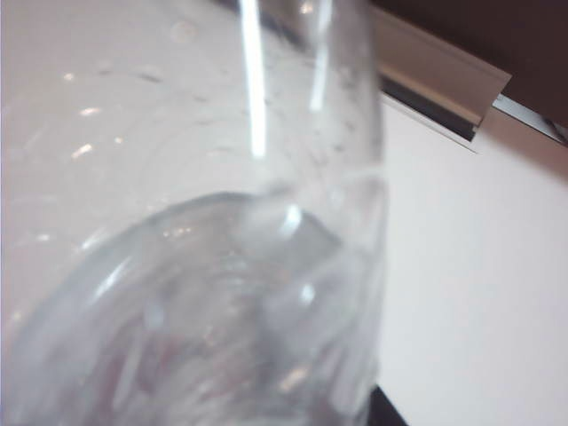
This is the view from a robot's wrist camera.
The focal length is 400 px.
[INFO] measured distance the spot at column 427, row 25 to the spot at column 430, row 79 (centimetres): 6.8
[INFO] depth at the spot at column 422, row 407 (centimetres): 20.2
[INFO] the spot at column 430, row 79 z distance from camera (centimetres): 52.0
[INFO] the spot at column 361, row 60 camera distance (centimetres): 51.0
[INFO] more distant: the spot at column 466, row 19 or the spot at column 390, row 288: spot at column 466, row 19
